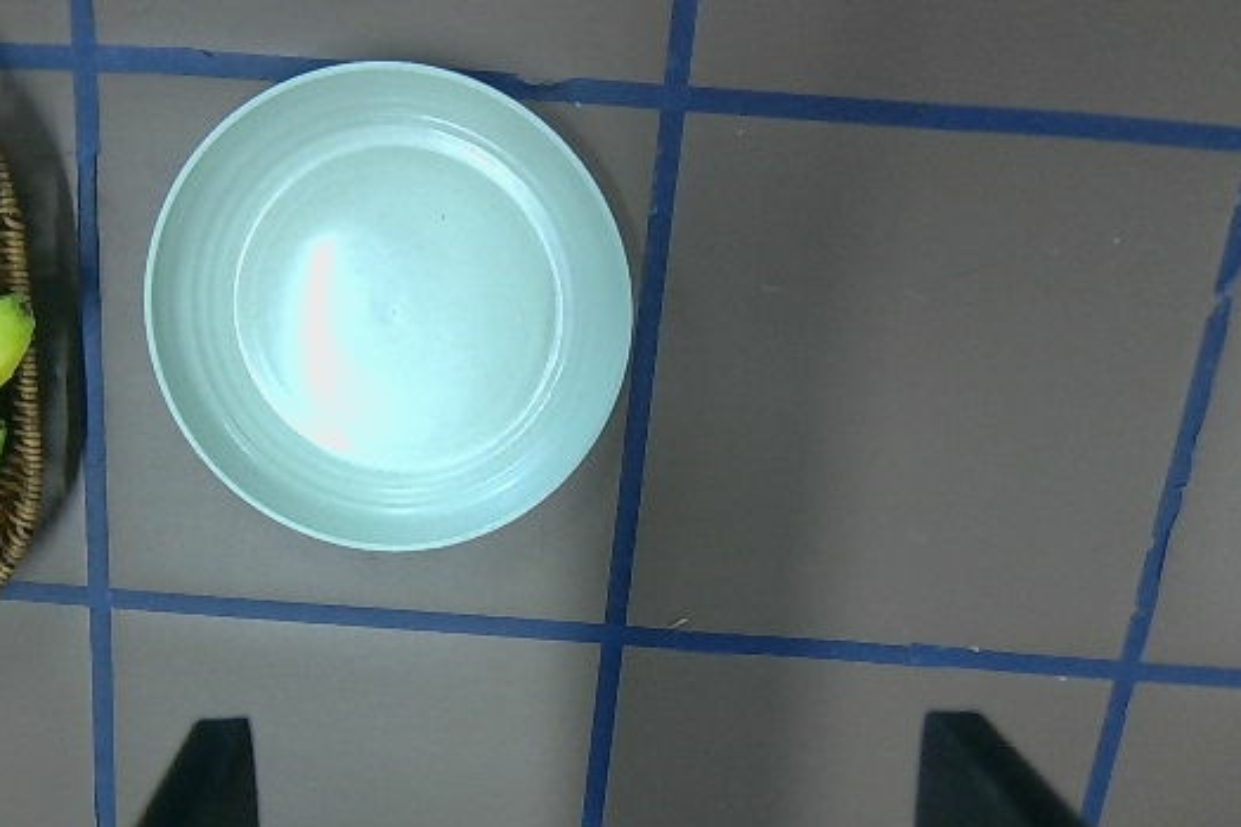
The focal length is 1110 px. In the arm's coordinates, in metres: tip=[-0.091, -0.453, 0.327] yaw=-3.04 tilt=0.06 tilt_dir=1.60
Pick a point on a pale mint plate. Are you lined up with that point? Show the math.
Pale mint plate: pixel (386, 305)
Going straight down, the gripper lands at: (551, 366)
Error right in the image ≈ -0.070 m
Error up in the image ≈ 0.025 m
Image right, in the arm's axes = (cos(yaw), sin(yaw)) = (cos(-3.04), sin(-3.04)) = (-0.995, -0.101)
Image up, in the arm's axes = (-sin(yaw), cos(yaw)) = (0.101, -0.995)
Move = error right × image right + error up × image up = -0.070 × (-0.995, -0.101) + 0.025 × (0.101, -0.995) = (0.072, -0.018) m
Target = tip + move = (-0.091, -0.453) + (0.072, -0.018) = (-0.019, -0.471) m
Distance to move = √(0.072² + (-0.018)²) = 0.074 m
Lined up (within 0.02 m)? 0.074 ≥ 0.02, so no
